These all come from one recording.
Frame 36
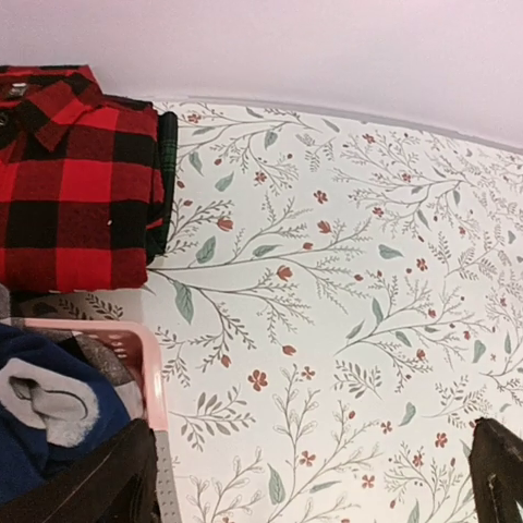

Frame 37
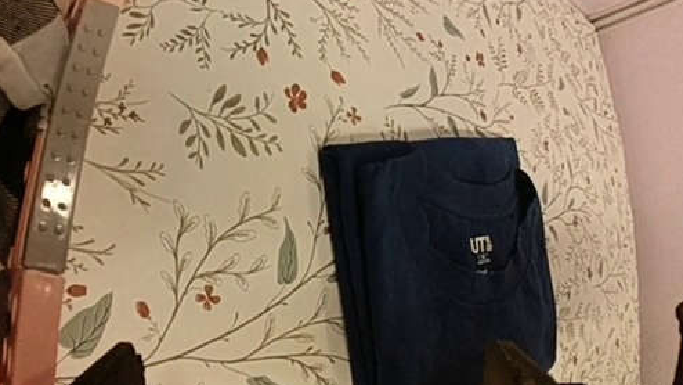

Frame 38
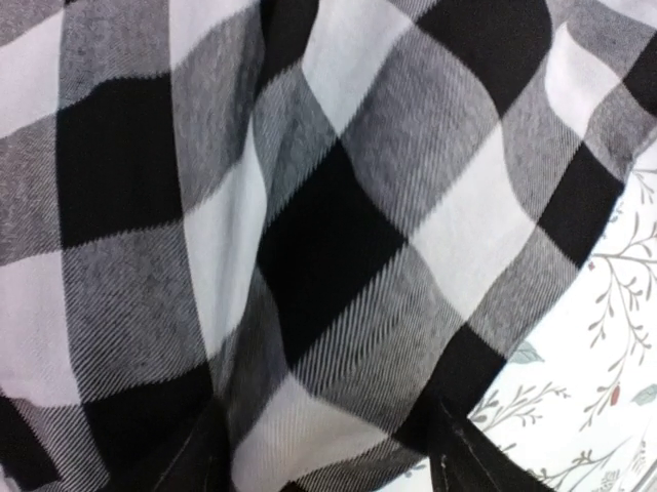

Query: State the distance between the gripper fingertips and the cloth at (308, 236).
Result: Around 5.4 centimeters
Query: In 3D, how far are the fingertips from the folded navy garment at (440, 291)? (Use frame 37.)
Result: Around 21.2 centimeters
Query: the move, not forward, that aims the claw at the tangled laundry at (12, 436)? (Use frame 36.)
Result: 16.0 centimeters left / 5.8 centimeters down
